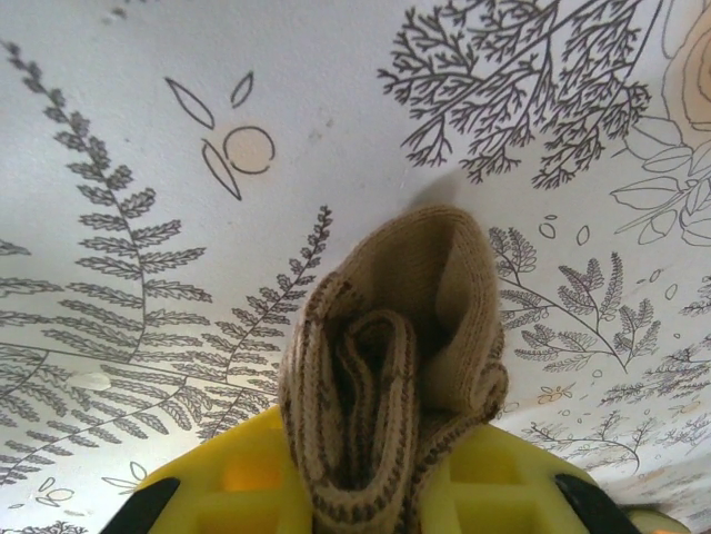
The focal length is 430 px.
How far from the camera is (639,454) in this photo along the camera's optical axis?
219mm

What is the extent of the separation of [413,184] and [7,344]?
0.245ft

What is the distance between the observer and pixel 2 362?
76 mm

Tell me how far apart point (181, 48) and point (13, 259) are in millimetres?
41

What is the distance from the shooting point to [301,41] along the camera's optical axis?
0.054 meters

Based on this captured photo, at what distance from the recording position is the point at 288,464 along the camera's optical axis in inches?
2.73

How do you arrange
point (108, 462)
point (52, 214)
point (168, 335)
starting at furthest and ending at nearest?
1. point (108, 462)
2. point (168, 335)
3. point (52, 214)

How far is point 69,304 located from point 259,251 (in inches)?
1.28

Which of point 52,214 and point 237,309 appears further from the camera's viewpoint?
point 237,309

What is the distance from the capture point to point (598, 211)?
0.090 m

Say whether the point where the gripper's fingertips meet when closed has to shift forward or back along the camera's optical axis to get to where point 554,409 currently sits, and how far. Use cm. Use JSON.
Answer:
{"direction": "forward", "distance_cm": 5.9}

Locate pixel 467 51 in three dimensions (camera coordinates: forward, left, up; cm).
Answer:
(6.1, -1.5, 3.0)

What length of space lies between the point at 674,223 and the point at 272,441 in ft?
0.328

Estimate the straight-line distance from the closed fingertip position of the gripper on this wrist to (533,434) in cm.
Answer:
9.9

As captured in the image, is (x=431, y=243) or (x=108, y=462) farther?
(x=108, y=462)

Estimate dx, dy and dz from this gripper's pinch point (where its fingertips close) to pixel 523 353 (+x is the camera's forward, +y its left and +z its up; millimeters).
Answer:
(27, -44, 10)

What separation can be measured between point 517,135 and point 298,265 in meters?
0.044

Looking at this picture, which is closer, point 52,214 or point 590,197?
point 52,214

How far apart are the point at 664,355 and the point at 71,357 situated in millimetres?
172

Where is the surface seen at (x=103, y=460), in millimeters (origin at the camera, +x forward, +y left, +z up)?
(103, 61, -46)

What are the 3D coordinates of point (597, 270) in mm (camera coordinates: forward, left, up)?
(103, -57, -1)

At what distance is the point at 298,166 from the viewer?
66 millimetres

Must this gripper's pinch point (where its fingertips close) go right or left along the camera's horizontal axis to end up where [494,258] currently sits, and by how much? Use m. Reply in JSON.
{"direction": "right", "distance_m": 0.027}

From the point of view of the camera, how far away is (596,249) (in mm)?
98

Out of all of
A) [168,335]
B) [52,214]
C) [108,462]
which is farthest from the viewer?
[108,462]

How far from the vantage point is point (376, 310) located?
3.22 inches

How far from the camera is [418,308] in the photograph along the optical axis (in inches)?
3.37
